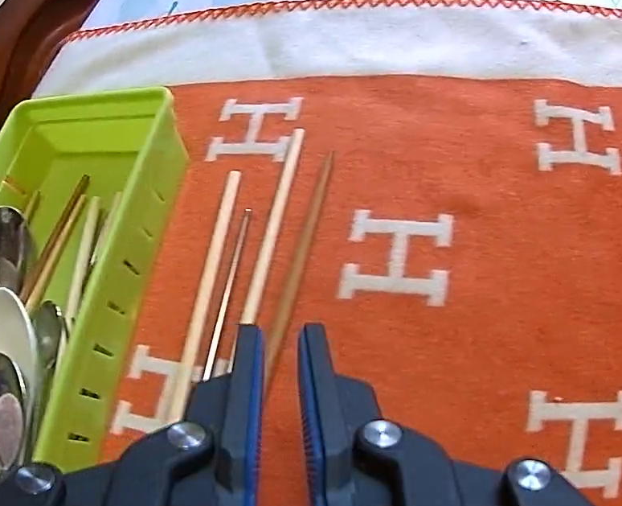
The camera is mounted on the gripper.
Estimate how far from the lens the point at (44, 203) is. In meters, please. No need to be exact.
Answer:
approximately 0.27 meters
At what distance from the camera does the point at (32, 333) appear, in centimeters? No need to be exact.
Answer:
approximately 20 centimeters
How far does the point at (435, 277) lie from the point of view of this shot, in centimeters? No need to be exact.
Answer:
approximately 21 centimeters
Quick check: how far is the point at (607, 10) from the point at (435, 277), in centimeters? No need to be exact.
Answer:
approximately 22 centimeters
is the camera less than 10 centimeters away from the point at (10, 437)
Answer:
no
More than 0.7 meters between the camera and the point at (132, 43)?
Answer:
no
